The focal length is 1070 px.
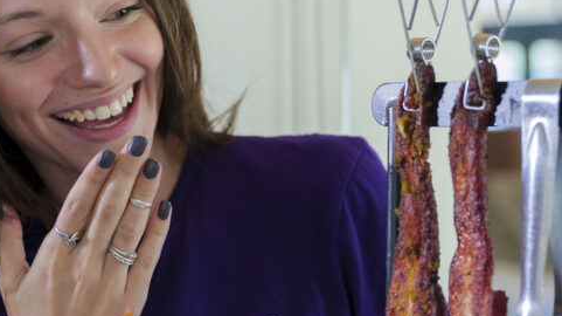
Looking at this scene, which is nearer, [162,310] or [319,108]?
[162,310]

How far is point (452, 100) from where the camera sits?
27.8 inches

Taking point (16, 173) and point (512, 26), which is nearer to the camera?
point (16, 173)

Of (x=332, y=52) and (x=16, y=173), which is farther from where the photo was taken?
(x=332, y=52)

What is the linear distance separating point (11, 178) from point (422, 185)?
23.5 inches

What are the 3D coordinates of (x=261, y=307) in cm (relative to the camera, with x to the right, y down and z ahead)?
(-2, 16, 115)

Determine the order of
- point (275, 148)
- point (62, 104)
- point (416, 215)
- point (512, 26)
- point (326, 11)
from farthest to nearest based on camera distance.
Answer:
point (512, 26)
point (326, 11)
point (275, 148)
point (62, 104)
point (416, 215)

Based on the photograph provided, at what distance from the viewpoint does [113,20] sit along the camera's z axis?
112 centimetres

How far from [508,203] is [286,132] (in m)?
3.82

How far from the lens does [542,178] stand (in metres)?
0.59

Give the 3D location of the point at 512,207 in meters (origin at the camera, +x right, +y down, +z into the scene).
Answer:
(1.17, 0.25, 5.34)

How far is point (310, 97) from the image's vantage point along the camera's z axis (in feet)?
5.60

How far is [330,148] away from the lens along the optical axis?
50.4 inches

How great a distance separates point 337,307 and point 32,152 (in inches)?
15.2

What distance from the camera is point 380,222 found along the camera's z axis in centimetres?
122

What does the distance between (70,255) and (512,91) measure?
0.45 m

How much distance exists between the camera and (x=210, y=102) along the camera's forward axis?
1569 millimetres

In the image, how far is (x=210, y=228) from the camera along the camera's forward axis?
121 centimetres

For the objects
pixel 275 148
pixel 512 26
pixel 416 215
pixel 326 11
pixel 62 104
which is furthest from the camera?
pixel 512 26

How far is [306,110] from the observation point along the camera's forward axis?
1.71 metres

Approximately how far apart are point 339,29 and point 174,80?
53 cm

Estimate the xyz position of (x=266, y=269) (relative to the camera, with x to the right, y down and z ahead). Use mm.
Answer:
(-15, 123, 1178)

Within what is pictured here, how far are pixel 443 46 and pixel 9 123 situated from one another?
860 millimetres
